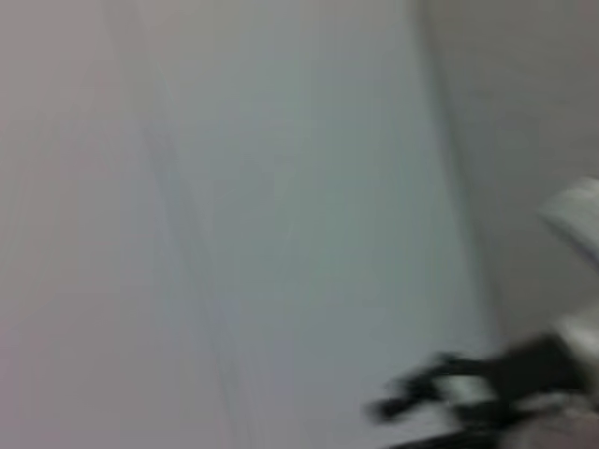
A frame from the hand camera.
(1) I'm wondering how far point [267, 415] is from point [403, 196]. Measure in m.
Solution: The distance is about 0.424 metres.
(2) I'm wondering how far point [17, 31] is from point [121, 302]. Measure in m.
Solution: The distance is about 0.190 metres.
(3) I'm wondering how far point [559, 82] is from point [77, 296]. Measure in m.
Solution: The distance is about 0.667 metres.
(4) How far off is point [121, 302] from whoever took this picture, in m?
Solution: 0.399 metres, roughly.
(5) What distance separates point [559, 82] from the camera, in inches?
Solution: About 29.9 inches.
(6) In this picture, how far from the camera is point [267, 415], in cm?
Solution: 50.3 centimetres from the camera.
